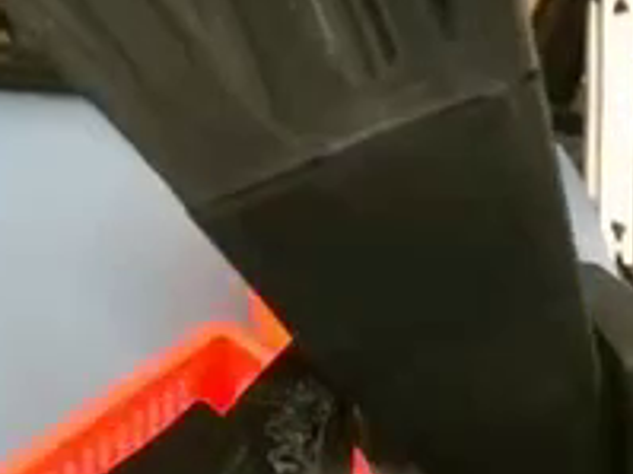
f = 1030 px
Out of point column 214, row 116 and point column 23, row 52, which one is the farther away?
point column 23, row 52
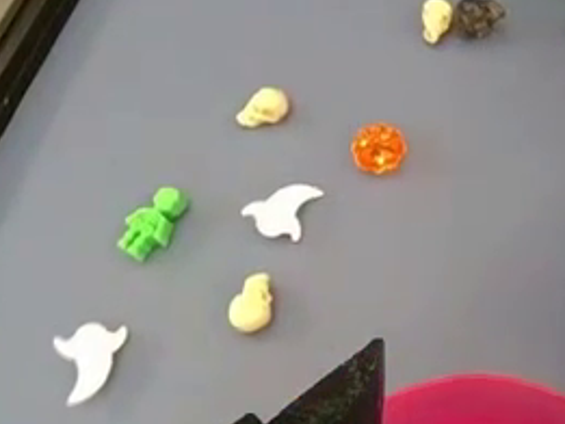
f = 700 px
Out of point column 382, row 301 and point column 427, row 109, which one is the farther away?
point column 427, row 109
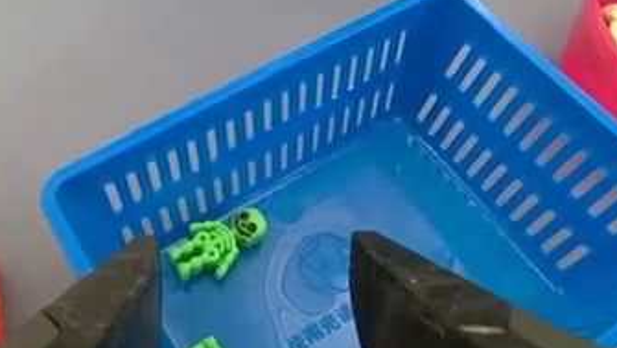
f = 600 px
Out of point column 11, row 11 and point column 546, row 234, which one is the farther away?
point column 11, row 11
